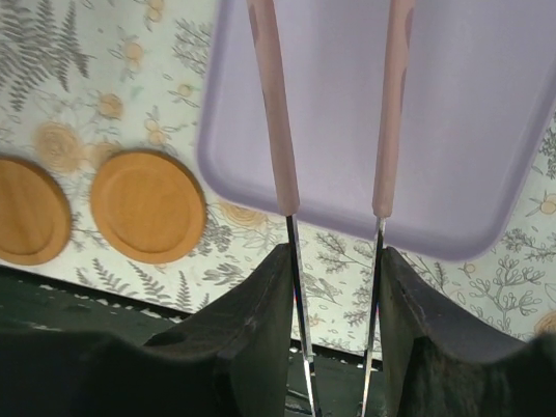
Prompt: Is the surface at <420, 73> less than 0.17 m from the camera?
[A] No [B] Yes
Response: [A] No

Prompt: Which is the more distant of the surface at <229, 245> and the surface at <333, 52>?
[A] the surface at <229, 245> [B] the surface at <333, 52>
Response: [A] the surface at <229, 245>

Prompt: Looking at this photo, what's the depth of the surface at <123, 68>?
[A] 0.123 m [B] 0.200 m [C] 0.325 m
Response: [C] 0.325 m

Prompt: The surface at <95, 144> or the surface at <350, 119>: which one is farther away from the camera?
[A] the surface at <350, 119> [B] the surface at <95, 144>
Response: [B] the surface at <95, 144>

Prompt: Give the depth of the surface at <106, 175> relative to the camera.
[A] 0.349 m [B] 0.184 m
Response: [A] 0.349 m

